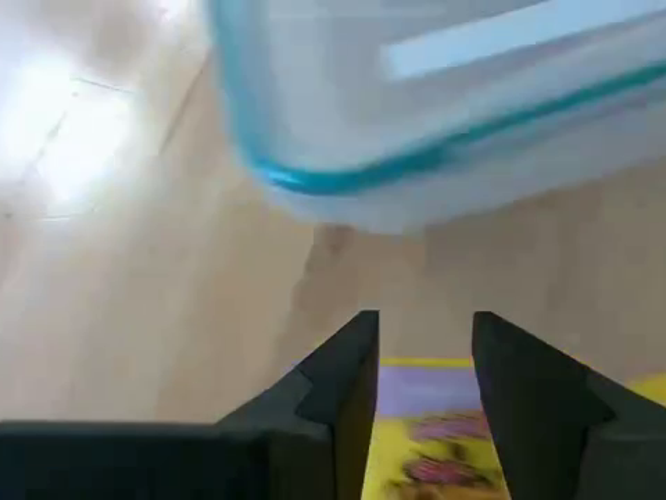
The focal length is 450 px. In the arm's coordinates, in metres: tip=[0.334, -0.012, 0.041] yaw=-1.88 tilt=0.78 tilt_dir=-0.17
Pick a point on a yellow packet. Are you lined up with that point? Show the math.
Yellow packet: at (421, 431)
Going straight down, the gripper lands at: (435, 370)
Error right in the picture ≈ -0.006 m
Error up in the picture ≈ -0.020 m
Picture right, in the arm's axes = (cos(yaw), sin(yaw)) = (cos(-1.88), sin(-1.88)) = (-0.304, -0.953)
Picture up, in the arm's axes = (-sin(yaw), cos(yaw)) = (0.953, -0.304)
Move = error right × picture right + error up × picture up = -0.006 × (-0.304, -0.953) + (-0.020) × (0.953, -0.304) = (-0.017, 0.012) m
Goal = tip + move = (0.334, -0.012) + (-0.017, 0.012) = (0.317, 0.000) m
Length of the move = √((-0.017)² + 0.012²) = 0.021 m
Lined up (within 0.02 m)? 0.021 ≥ 0.02, so no
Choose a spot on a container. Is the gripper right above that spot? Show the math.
Container: at (493, 96)
Going straight down, the gripper lands at: (435, 370)
Error right in the picture ≈ 0.031 m
Error up in the picture ≈ 0.114 m
Picture right, in the arm's axes = (cos(yaw), sin(yaw)) = (cos(-1.88), sin(-1.88)) = (-0.304, -0.953)
Picture up, in the arm's axes = (-sin(yaw), cos(yaw)) = (0.953, -0.304)
Move = error right × picture right + error up × picture up = 0.031 × (-0.304, -0.953) + 0.114 × (0.953, -0.304) = (0.099, -0.064) m
Goal = tip + move = (0.334, -0.012) + (0.099, -0.064) = (0.433, -0.076) m
Length of the move = √(0.099² + (-0.064)²) = 0.118 m
Lined up (within 0.02 m)? 0.118 ≥ 0.02, so no
